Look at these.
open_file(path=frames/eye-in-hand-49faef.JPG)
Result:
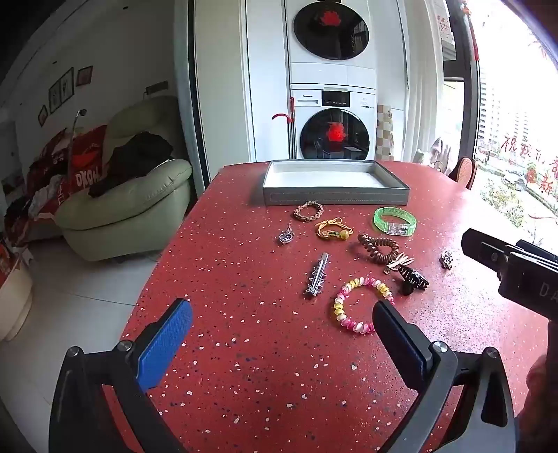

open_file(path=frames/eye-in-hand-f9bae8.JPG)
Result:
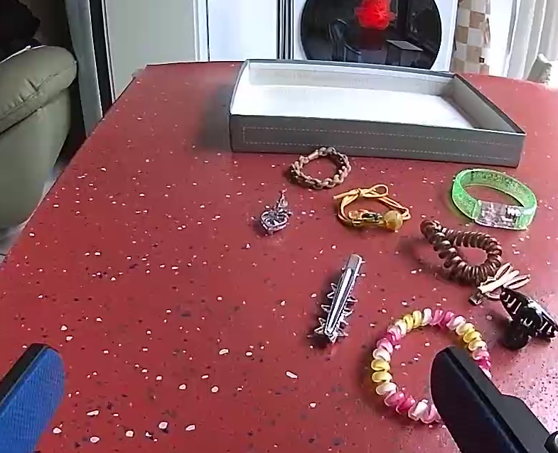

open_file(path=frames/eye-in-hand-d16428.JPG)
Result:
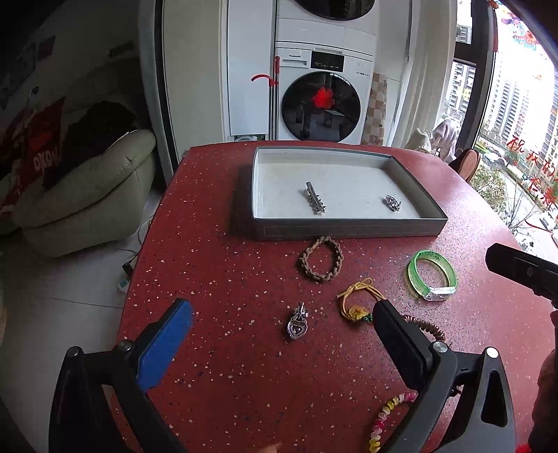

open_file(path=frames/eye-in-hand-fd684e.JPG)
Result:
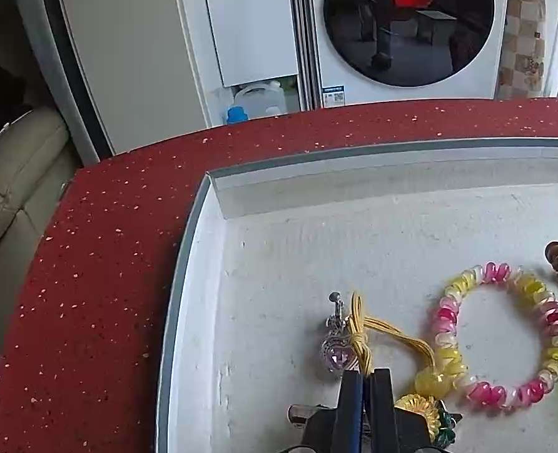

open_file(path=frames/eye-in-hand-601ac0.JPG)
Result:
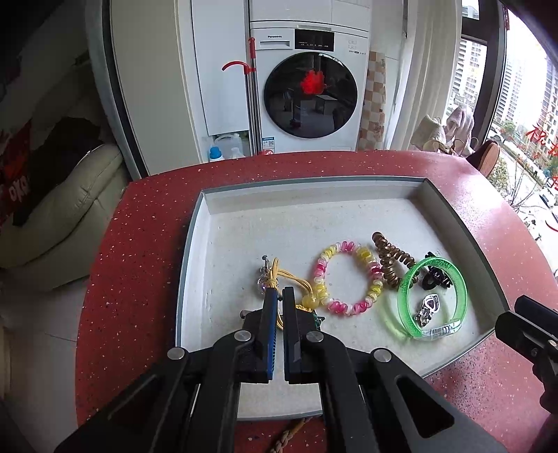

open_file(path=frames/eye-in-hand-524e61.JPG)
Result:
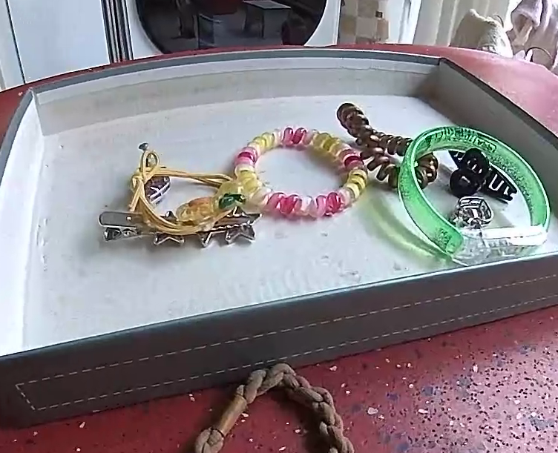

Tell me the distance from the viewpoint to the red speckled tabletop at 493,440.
Maybe 126 millimetres.
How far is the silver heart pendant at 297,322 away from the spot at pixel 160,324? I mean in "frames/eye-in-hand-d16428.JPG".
Approximately 133 millimetres.
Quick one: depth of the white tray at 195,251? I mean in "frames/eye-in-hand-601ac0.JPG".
Around 184 millimetres.
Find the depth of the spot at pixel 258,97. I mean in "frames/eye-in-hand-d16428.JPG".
Depth: 1060 millimetres.
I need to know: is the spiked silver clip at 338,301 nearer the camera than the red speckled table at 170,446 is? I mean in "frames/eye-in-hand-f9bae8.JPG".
no
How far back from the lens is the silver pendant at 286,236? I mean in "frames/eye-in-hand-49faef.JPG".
Maybe 307 millimetres.
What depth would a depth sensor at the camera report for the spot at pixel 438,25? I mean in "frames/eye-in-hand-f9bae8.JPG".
I'd say 1353 millimetres.
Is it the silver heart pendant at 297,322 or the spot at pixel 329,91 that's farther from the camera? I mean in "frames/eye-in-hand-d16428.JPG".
The spot at pixel 329,91.
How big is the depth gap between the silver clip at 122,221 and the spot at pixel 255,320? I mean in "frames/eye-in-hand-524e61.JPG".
57 millimetres farther.
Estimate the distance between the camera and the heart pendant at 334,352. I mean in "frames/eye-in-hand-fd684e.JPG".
Looks like 148 millimetres.
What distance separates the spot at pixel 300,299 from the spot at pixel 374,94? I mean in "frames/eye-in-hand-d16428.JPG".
It's about 1465 millimetres.
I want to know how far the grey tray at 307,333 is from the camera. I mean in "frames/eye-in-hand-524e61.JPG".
Depth: 128 millimetres.
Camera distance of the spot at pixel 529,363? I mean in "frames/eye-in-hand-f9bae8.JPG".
About 206 millimetres.
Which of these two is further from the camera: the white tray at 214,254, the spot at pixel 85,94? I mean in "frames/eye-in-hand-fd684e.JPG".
The spot at pixel 85,94 lies farther out.
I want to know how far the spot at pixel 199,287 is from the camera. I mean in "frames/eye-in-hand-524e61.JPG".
It's roughly 164 millimetres from the lens.
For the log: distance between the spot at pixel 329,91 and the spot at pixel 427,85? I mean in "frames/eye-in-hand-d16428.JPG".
The distance is about 611 millimetres.
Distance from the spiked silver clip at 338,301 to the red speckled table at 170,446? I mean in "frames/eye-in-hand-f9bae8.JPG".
Roughly 117 millimetres in a straight line.
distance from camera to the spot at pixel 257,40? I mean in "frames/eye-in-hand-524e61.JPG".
The depth is 1200 millimetres.
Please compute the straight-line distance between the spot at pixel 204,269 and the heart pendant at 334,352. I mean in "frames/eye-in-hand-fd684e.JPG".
About 77 millimetres apart.
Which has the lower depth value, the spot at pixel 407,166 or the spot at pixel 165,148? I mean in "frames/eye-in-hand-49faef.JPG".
The spot at pixel 407,166 is in front.
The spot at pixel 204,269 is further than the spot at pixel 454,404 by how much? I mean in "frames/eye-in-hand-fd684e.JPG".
Around 62 millimetres deeper.
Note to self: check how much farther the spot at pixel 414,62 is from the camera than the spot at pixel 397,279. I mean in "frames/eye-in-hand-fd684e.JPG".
About 860 millimetres further away.
